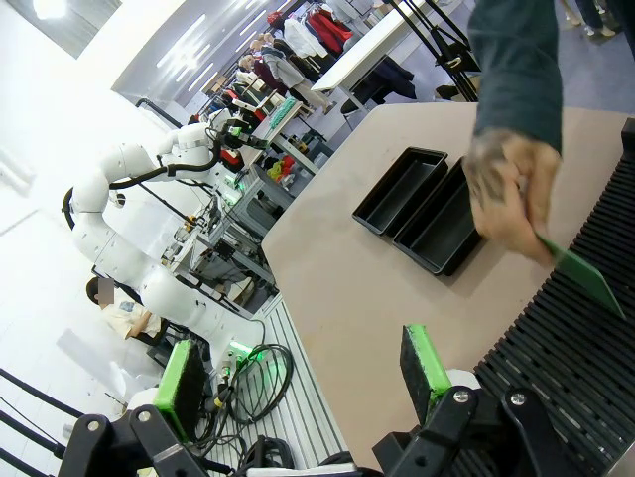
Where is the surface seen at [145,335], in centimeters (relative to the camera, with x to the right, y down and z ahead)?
(-157.6, 81.2, 295.3)

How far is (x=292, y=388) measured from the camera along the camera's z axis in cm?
82.5

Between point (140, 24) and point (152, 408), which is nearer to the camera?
point (152, 408)

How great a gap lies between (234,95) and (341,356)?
389.9 centimetres

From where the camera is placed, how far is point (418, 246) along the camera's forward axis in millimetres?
553

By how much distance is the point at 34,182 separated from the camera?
3.229 metres

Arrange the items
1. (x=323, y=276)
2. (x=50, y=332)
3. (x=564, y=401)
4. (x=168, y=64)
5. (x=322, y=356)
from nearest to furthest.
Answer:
1. (x=564, y=401)
2. (x=322, y=356)
3. (x=323, y=276)
4. (x=50, y=332)
5. (x=168, y=64)

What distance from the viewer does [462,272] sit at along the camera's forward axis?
0.455 m

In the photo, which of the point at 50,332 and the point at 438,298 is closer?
the point at 438,298

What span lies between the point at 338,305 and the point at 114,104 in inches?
155.36

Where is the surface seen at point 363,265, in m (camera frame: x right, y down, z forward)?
(0.081, 0.036, 0.646)

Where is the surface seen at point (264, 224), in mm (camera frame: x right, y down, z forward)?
(-464, -188, 3060)

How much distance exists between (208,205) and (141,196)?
58.7cm

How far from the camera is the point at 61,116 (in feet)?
10.236

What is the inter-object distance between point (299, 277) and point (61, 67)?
4.081 metres

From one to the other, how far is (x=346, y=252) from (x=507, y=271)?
36.3 centimetres

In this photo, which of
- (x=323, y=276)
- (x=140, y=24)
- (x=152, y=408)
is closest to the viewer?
(x=152, y=408)

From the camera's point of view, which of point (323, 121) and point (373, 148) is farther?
point (323, 121)

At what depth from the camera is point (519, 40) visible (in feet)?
0.824

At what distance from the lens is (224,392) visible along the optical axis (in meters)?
0.982

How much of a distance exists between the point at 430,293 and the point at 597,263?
0.237m

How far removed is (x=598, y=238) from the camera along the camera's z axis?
0.295 meters

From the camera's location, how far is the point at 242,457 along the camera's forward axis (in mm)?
769
